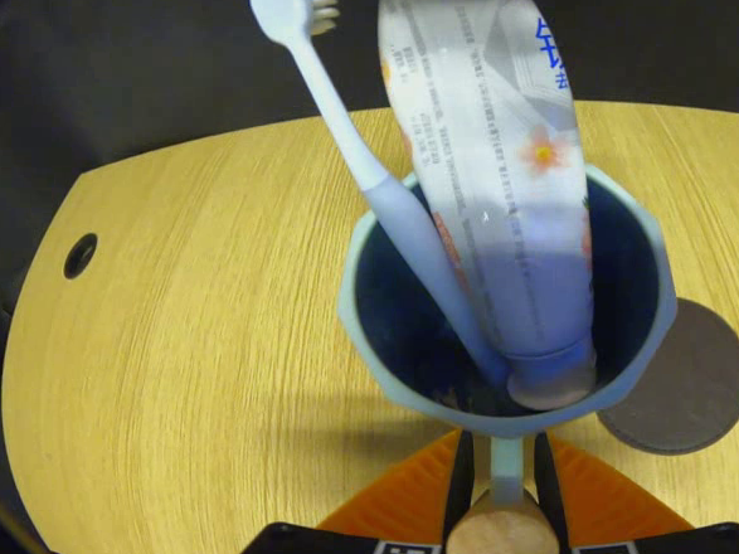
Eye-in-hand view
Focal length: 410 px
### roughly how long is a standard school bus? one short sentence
A full-size school bus is usually about 11 to 12 m long.

### In terms of depth, which comes first from the camera: the rounded wooden knob at (x=501, y=547) or the dark round coaster at (x=689, y=398)? Answer in JSON.
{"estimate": "rounded wooden knob"}

### Measure how far the surface at (x=720, y=24) and the dark round coaster at (x=689, y=398) are from each other. In cm, please. Roughly is fine. Answer in JSON.
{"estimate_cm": 30}

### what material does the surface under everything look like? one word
Wood

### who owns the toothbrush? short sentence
I can't tell who owns it from the photo.

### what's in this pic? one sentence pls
A gripper with orange fingers is at a cup holding a white toothbrush and a printed white tube, with a dark round disc nearby.

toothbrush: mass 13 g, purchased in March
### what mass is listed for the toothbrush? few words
13 g

